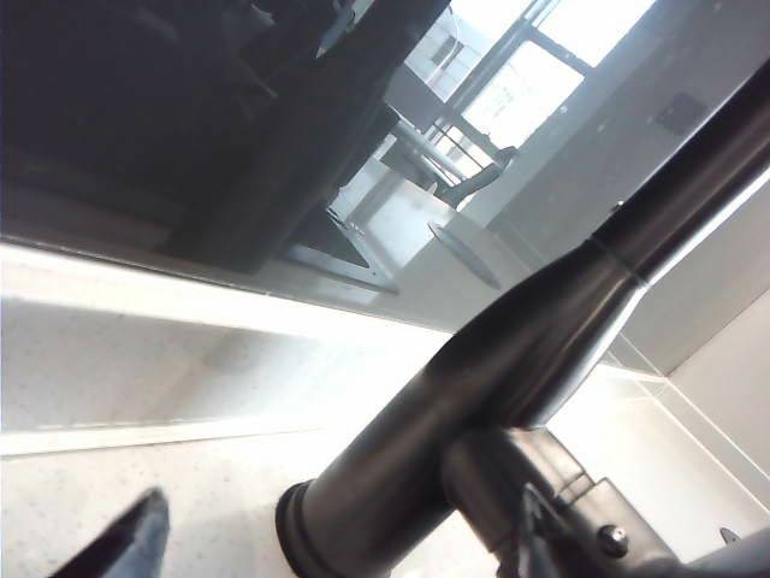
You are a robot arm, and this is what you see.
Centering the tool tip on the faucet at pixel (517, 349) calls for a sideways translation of 4.6 cm to the right.
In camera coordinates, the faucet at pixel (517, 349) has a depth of 16.5 cm.
